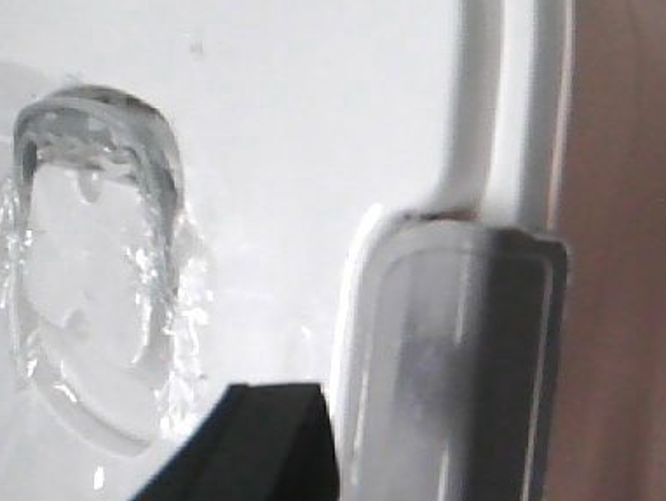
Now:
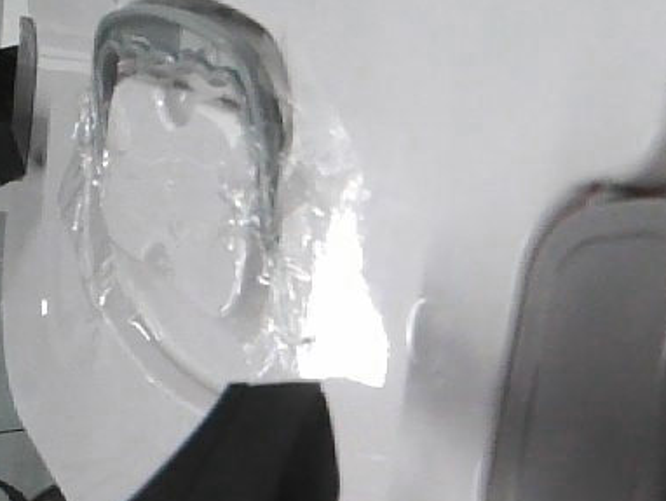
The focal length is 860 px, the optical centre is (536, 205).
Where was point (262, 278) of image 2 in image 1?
[165, 328]
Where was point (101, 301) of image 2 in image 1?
[30, 372]
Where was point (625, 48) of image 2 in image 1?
[418, 106]
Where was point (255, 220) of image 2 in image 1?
[155, 277]
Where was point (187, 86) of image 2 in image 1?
[97, 166]
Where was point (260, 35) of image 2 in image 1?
[154, 117]
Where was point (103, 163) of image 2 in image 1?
[26, 242]
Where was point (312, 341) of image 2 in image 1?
[207, 377]
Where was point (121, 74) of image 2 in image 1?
[39, 161]
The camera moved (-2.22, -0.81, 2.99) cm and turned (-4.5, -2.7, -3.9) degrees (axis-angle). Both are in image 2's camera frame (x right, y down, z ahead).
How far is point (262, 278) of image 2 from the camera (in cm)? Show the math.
Match in image 1: (165, 328)
Lens distortion: small
Corrected for the turn = (165, 328) rotated by (4.5, 2.7, 3.9) degrees = (209, 235)
Shift in x = 209 - 262 = -53 px
Pixels from centre = 209 - 536 = -327 px
Depth = (focal length * move right - pixels from centre * move ahead) / shift = (860 * (-2.22) - (-327) * 2.99) / (-53) = (-1909.2 - (-977.73)) / (-53) = -931.47 / (-53) = 17.6 cm
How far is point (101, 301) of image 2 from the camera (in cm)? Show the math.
Match in image 1: (30, 372)
Lens distortion: small
Corrected for the turn = (30, 372) rotated by (4.5, 2.7, 3.9) degrees = (80, 267)
Shift in y = 267 - 301 = -34 px
Pixels from centre = 267 - 205 = 62 px
Depth = (focal length * move down - pixels from centre * move ahead) / shift = (860 * (-0.81) - 62 * 2.99) / (-34) = (-696.6 - 185.38) / (-34) = -881.98 / (-34) = 25.9 cm
